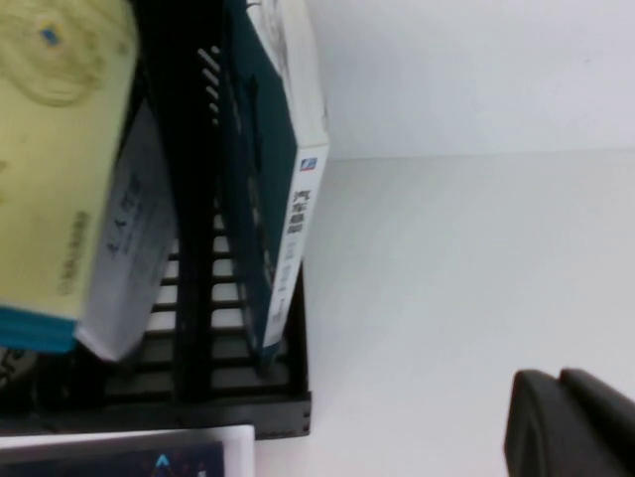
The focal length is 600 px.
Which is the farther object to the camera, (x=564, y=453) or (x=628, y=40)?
(x=628, y=40)

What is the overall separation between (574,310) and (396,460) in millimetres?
204

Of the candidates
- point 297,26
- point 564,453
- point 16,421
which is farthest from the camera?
point 16,421

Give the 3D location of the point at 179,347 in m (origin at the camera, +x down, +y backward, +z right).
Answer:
(0.061, -0.386, -0.088)

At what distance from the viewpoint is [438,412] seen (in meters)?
0.467

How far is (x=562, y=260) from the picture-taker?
21.31 inches

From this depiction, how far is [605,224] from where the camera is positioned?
56.3 cm

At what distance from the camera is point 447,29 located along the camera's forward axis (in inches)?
18.59

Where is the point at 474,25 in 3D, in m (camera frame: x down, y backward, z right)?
(-0.175, -0.471, 0.123)

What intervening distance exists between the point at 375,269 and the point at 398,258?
0.079ft

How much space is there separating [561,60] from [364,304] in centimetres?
26.1

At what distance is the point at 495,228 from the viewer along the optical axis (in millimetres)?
557

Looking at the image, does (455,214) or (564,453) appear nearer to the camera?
(564,453)

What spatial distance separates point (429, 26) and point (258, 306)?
9.99 inches

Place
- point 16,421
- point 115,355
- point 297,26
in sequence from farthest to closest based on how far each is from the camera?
point 115,355 > point 16,421 > point 297,26

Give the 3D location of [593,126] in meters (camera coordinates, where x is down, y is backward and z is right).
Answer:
(-0.118, -0.577, 0.264)

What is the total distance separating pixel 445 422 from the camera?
0.463 metres

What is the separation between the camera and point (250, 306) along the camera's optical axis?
0.447m

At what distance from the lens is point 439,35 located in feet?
1.563

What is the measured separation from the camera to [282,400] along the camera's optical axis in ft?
1.226

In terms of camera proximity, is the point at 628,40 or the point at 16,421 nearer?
the point at 16,421

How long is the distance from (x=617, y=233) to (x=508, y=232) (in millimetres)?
101

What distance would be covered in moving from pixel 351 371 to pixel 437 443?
84 mm
